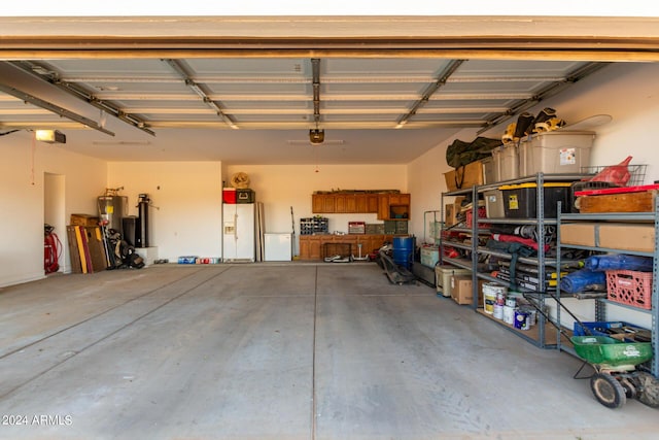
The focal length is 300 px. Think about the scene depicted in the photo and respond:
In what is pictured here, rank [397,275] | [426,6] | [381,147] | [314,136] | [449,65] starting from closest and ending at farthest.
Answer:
[426,6], [449,65], [314,136], [397,275], [381,147]

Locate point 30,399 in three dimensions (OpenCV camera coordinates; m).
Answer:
(-2.07, 1.24, 2.08)

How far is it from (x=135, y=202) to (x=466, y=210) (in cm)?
895

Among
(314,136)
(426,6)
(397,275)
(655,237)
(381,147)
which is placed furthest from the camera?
(381,147)

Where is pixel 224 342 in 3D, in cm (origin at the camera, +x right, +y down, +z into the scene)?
(-106, 124, 305)

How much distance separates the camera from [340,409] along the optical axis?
1934mm

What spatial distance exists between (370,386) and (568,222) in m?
2.40

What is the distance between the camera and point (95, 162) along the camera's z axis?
8328 mm

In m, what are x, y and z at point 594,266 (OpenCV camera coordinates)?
(2.06, 0.36, 2.33)

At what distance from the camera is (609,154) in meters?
2.86

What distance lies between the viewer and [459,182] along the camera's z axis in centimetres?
452

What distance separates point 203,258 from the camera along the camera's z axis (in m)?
8.89

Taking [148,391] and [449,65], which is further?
[449,65]

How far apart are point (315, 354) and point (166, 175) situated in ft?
26.8

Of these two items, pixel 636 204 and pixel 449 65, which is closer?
pixel 636 204

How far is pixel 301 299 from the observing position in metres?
4.72

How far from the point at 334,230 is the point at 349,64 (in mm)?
7133

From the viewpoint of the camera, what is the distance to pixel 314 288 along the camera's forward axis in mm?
5520

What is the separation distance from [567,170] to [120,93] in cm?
467

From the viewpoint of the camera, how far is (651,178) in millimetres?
2494

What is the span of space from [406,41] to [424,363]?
7.93ft

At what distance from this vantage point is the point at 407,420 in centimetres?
182

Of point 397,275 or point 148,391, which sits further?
point 397,275
